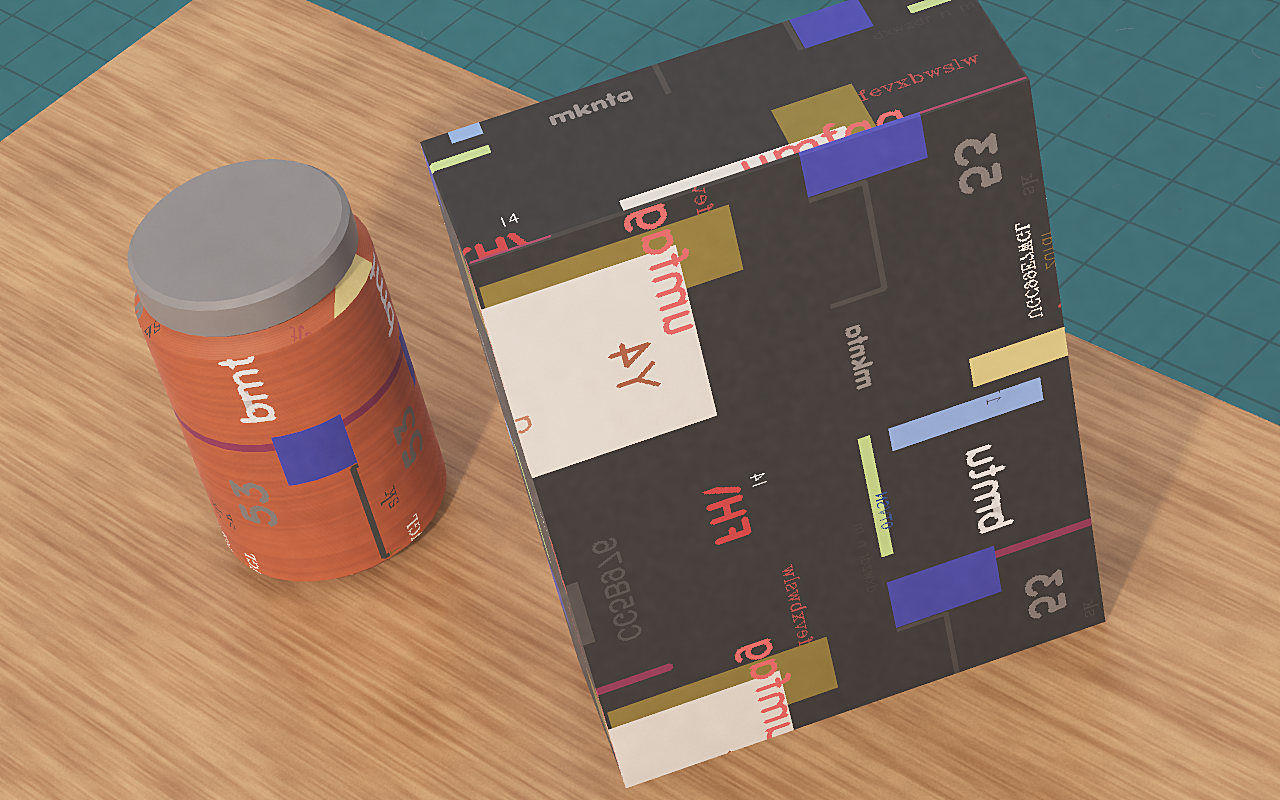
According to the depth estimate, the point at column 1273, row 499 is 103.5 cm from the camera.
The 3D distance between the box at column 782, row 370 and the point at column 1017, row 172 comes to 8.6 cm.
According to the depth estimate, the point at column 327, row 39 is 132.2 cm from the camera.
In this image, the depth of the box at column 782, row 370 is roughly 90.7 cm.
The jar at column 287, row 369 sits 102.0 cm from the camera.
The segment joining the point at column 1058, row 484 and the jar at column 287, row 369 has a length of 24.5 cm.
